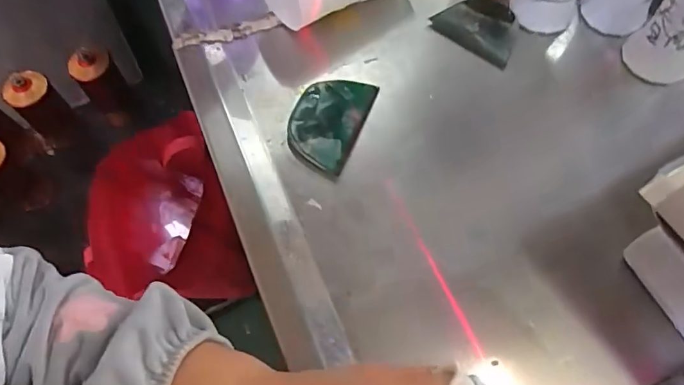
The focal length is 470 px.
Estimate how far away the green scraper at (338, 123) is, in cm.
39.6
